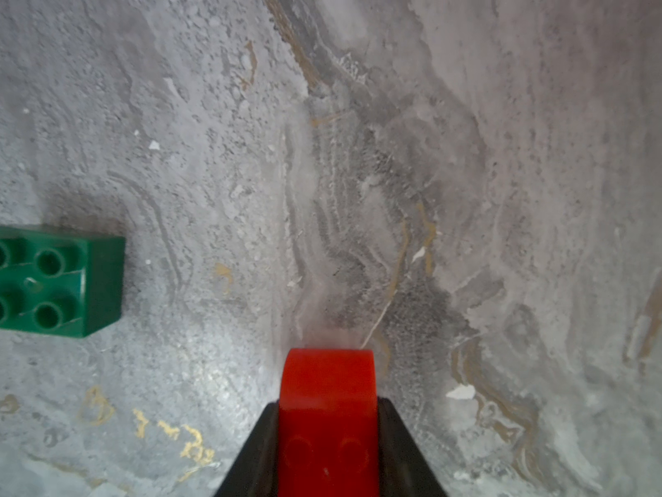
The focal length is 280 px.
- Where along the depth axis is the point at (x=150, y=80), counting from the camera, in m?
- I'd estimate 0.101 m.
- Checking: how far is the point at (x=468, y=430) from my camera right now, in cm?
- It's 12.3 cm away.
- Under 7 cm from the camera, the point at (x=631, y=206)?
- no
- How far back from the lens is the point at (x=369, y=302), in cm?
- About 11.4 cm.
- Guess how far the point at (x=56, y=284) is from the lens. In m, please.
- Depth: 0.090 m.
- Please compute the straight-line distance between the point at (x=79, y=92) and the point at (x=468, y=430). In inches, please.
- Close to 7.8 in.
